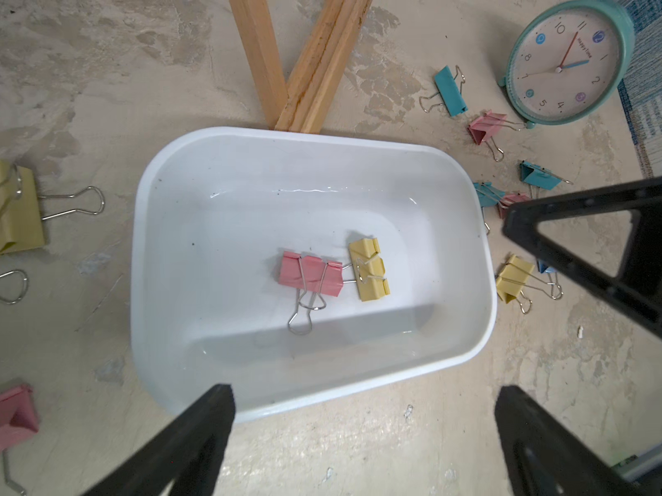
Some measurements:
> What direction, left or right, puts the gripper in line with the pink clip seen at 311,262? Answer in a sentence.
Measured against the claw, the pink clip seen at 311,262 lies left.
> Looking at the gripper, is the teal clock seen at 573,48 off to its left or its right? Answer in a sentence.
From the hand's current position, the teal clock seen at 573,48 is to the right.
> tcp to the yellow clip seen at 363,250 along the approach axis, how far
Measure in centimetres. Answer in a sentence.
Ignoring sideways offset, the yellow clip seen at 363,250 is ahead of the fingertips along the tool axis by 15.1 cm.
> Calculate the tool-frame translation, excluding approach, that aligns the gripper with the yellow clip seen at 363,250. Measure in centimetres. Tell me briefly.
Move the gripper 0.5 cm left and 2.9 cm down.
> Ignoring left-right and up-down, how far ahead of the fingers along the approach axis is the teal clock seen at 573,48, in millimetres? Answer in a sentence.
Projected onto the approach axis, the distance from the fingertips to the teal clock seen at 573,48 comes to 309 mm.
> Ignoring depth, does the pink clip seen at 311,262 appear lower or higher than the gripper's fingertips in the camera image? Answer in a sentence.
The pink clip seen at 311,262 is higher in the camera image.
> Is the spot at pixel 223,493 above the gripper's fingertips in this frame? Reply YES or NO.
NO.
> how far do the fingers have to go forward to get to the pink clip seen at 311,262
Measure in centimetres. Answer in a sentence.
The remaining forward travel before the fingers are even with the pink clip seen at 311,262 is 13.4 cm.
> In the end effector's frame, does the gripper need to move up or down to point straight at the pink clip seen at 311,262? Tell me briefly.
You'd move down.
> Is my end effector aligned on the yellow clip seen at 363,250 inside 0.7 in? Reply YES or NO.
NO
